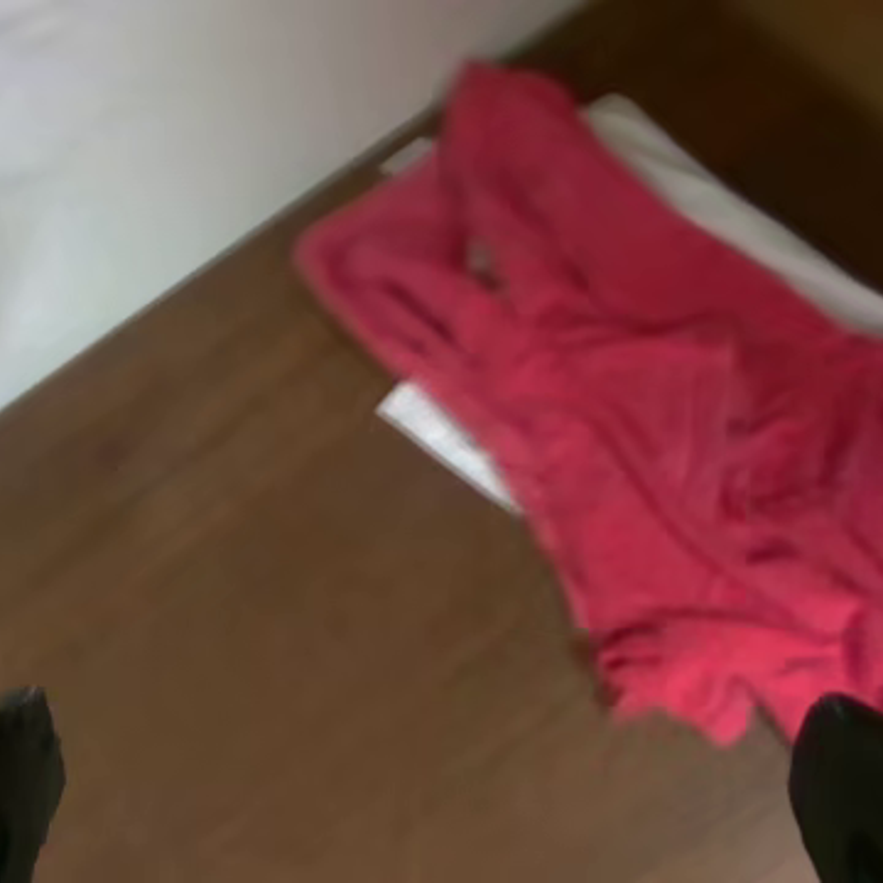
State the lateral offset of the red cloth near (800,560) with respect to the gripper tips. Give it in millimeters. Format: JSON Count right as positive. -> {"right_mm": 174}
Robot, how far forward along the gripper's axis is the red cloth from your fingertips (millimeters)? Format: JSON -> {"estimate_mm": 243}
